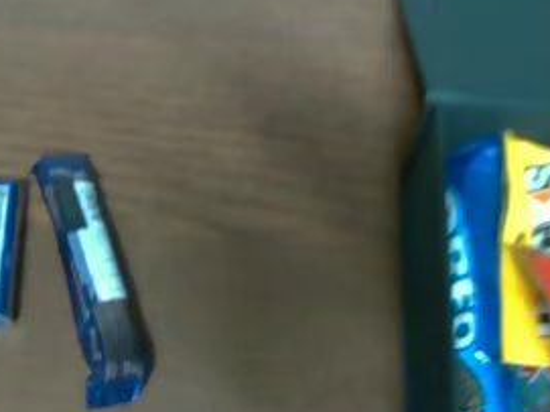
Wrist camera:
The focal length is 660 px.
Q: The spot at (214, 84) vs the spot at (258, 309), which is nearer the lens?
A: the spot at (258, 309)
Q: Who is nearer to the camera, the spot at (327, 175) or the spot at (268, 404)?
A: the spot at (268, 404)
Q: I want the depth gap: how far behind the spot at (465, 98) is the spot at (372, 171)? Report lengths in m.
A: about 0.072 meters
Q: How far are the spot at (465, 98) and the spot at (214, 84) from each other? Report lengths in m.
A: about 0.165 meters
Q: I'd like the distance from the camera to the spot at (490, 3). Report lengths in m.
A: about 0.416 meters
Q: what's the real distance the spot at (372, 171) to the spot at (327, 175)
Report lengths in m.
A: about 0.027 meters
